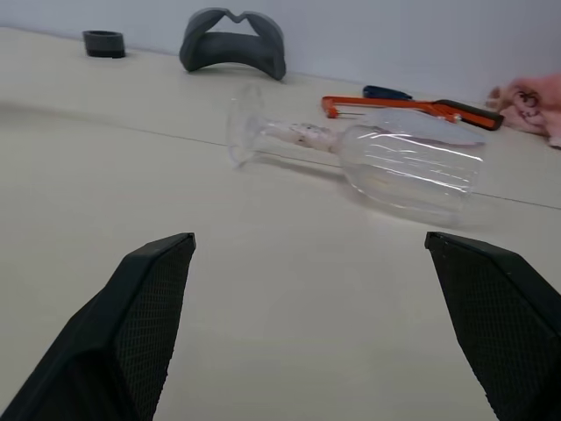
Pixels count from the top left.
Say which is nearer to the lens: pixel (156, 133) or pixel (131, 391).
Pixel (131, 391).
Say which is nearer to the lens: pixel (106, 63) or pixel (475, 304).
Pixel (475, 304).
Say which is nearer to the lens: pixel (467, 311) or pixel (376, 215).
Pixel (467, 311).
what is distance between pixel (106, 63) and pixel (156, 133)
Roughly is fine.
Approx. 12 inches.
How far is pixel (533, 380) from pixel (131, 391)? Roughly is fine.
Approx. 3 inches.
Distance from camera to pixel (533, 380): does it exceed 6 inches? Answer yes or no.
No.
